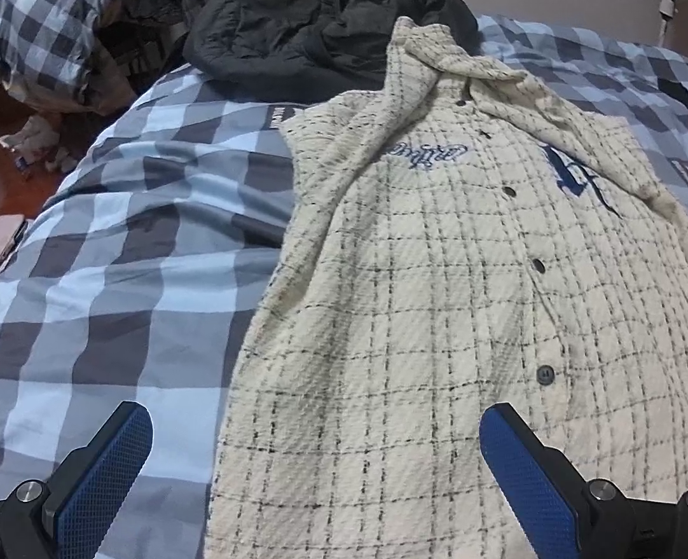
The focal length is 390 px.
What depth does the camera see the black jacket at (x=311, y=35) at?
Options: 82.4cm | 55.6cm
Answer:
55.6cm
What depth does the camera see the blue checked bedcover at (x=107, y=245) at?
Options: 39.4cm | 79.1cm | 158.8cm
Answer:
39.4cm
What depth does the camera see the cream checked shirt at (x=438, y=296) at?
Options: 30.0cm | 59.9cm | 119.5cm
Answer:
30.0cm
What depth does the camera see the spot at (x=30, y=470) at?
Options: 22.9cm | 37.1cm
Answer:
22.9cm
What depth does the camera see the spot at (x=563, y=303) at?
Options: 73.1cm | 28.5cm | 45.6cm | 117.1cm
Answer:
28.5cm
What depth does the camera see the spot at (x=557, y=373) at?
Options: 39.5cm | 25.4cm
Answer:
25.4cm
